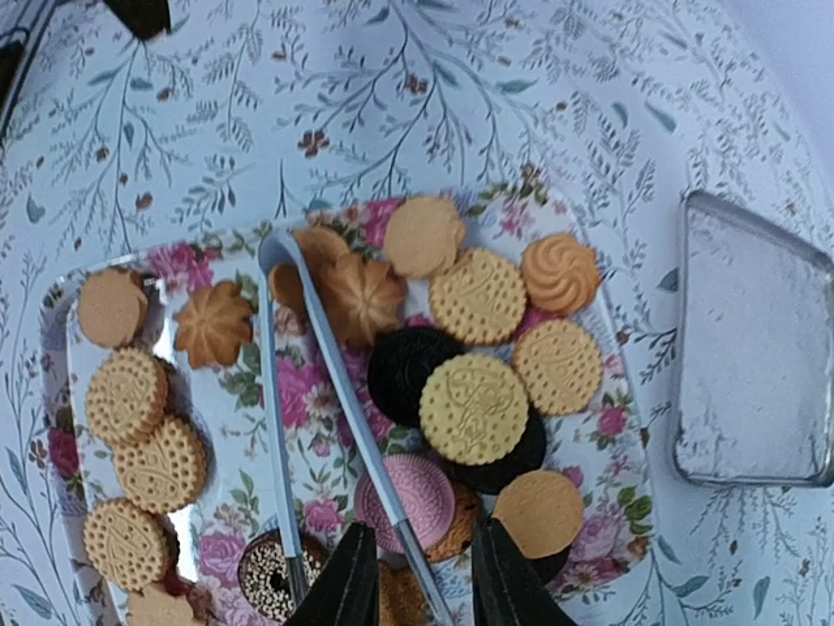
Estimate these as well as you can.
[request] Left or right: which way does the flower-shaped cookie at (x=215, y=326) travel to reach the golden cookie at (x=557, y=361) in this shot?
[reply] Right
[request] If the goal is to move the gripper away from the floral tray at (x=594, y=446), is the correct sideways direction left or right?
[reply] Left
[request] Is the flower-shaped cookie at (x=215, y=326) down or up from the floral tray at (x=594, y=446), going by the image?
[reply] Up
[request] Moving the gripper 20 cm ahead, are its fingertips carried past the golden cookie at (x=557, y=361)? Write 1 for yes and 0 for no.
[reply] 1
